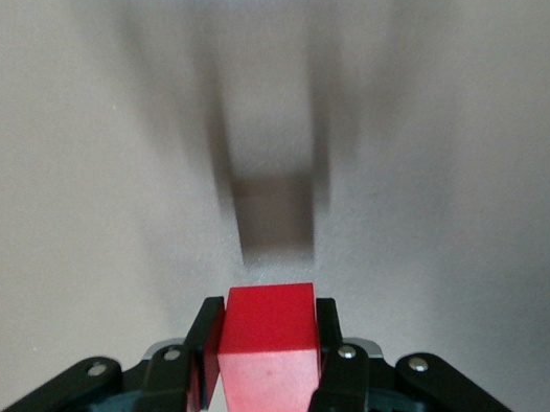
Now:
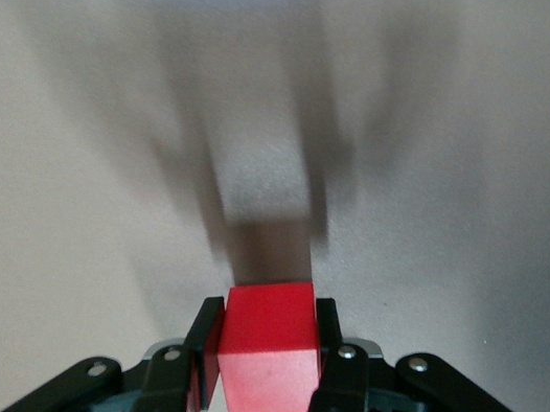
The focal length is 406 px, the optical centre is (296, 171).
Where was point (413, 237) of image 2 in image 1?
hidden
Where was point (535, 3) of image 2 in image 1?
[531, 231]
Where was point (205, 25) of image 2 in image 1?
[306, 234]
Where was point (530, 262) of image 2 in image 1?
[513, 382]
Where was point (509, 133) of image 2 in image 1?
[506, 303]
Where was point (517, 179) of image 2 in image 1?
[508, 330]
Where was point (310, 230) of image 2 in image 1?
hidden
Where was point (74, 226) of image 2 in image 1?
hidden
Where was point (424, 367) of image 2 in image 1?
on the gripper
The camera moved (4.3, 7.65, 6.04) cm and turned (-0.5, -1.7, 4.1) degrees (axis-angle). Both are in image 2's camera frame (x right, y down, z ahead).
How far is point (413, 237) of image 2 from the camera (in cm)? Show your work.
Same point in image 1: hidden, so can't triangulate
Depth by eye ≈ 17.7 cm
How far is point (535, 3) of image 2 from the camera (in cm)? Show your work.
Same point in image 1: (531, 231)
Lens distortion: small
Corrected for the turn = (531, 231) rotated by (0.5, 1.7, -4.1) degrees = (551, 211)
Shift in y = 211 − 3 = 208 px
Pixels from centre = 211 − 171 = 40 px
Depth = (focal length × move down − pixels from centre × move ahead) / shift = (406 × 7.65 − 40 × 6.04) / 208 = (3105.9 − 241.6) / 208 = 2864.3 / 208 = 13.8 cm
